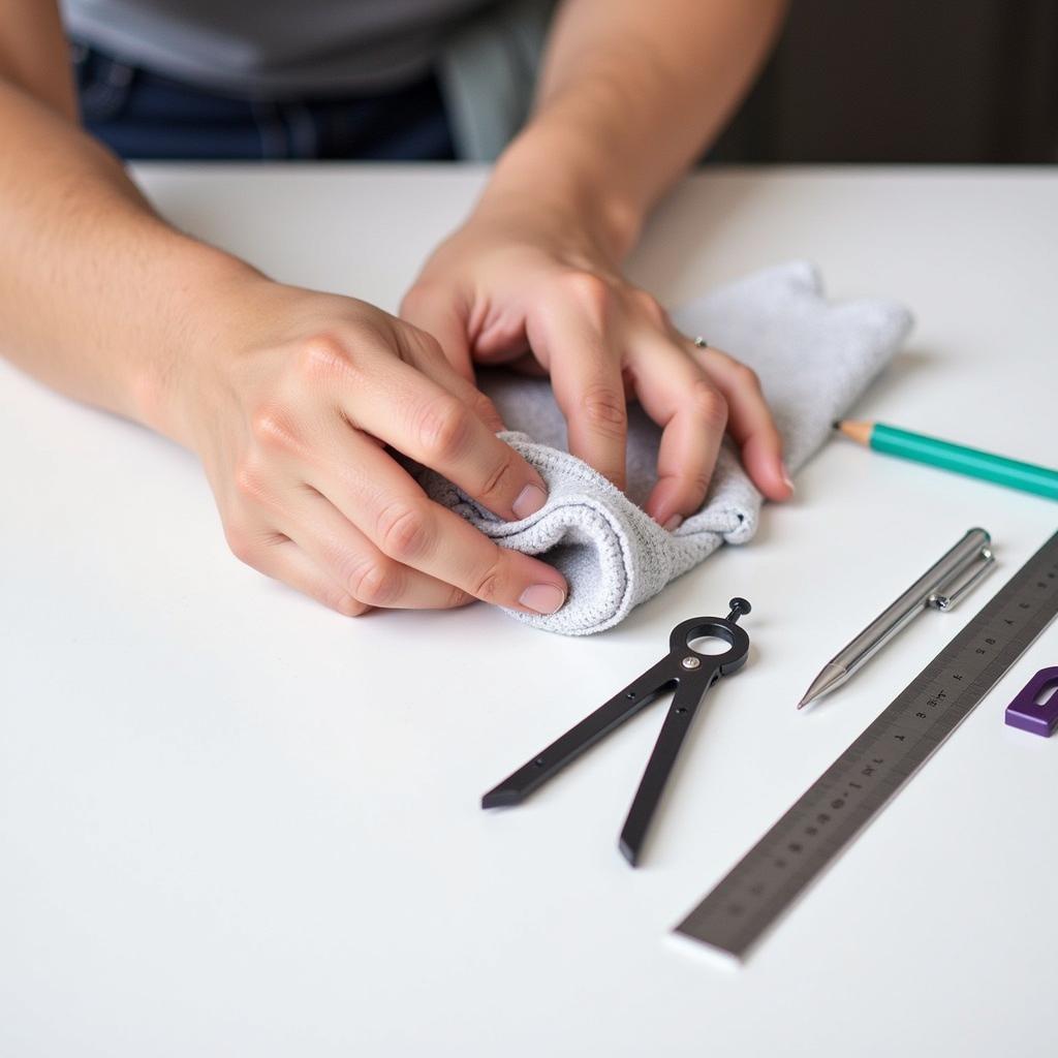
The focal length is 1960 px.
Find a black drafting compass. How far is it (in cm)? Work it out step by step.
Location: (627, 705)
Edge pixels: (481, 806), (748, 612)
Size in the image = sqrt((748 - 481)^2 + (806 - 612)^2) = 330 px
True size ≈ 10.9 cm
Depth = focal length * true size / size in the image = 1960 * 10.9 / 330 = 64.7 cm
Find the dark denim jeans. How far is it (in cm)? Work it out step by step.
Location: (254, 124)
Edge pixels: (83, 104), (450, 136)
Size in the image = sqrt((450 - 83)^2 + (136 - 104)^2) = 368 px
True size ≈ 21.8 cm
Depth = focal length * true size / size in the image = 1960 * 21.8 / 368 = 116.1 cm
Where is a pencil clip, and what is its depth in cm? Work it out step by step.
Location: (963, 580)
Edge pixels: (933, 608), (994, 555)
Size in the image = sqrt((994 - 933)^2 + (608 - 555)^2) = 81 px
True size ≈ 2.9 cm
Depth = focal length * true size / size in the image = 1960 * 2.9 / 81 = 70.2 cm
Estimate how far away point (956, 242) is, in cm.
95.8
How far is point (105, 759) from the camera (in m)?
0.646
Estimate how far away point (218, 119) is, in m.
1.144
